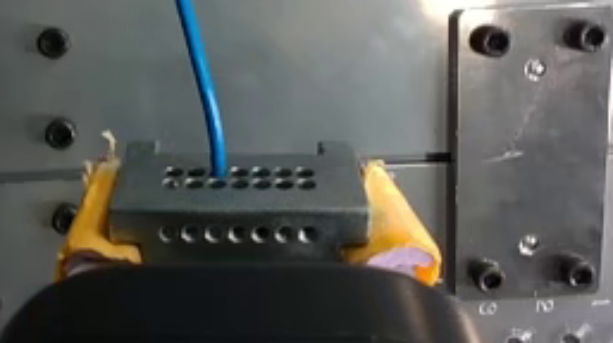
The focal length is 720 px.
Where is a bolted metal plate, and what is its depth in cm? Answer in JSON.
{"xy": [530, 91], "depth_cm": 23.4}
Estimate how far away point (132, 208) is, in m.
0.111
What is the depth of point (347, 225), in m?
0.110
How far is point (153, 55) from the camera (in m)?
0.233
